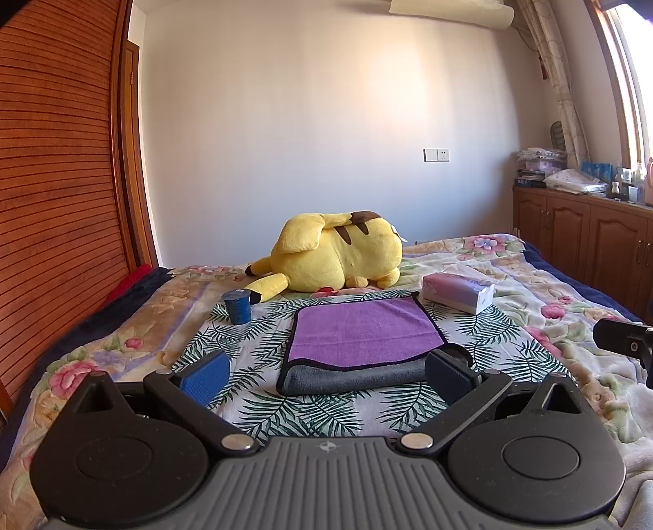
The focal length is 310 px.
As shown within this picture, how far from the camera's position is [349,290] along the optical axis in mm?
849

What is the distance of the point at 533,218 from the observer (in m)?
1.591

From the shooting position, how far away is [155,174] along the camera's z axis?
1724 mm

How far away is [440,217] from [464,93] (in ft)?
2.917

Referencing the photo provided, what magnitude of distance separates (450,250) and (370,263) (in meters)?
0.444

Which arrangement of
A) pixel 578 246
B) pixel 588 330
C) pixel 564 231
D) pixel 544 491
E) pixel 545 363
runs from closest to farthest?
pixel 544 491
pixel 545 363
pixel 588 330
pixel 578 246
pixel 564 231

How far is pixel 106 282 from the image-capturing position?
0.760 metres

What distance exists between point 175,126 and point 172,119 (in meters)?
0.067

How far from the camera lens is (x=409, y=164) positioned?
175.3 cm

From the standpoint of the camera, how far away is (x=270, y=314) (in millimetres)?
703

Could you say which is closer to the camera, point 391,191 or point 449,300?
point 449,300

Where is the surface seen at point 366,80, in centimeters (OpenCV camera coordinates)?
(22.3, -125.7, 157.7)

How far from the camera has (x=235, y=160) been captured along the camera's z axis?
1.728 m

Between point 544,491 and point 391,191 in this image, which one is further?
point 391,191

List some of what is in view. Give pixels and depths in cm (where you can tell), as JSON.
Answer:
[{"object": "yellow plush toy", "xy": [339, 257], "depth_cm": 86.6}, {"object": "towel", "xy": [363, 330], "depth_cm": 59.0}, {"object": "tissue box", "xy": [459, 293], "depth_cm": 62.7}, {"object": "wooden wardrobe", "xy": [61, 163]}, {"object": "small blue cup", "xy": [238, 306], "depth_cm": 65.0}, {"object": "leaf-print cloth", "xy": [253, 338], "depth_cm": 60.3}]

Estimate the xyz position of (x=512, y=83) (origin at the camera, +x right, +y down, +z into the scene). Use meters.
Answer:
(1.298, -1.422, 1.521)

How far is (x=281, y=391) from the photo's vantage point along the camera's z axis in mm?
421

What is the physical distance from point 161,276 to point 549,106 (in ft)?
8.554
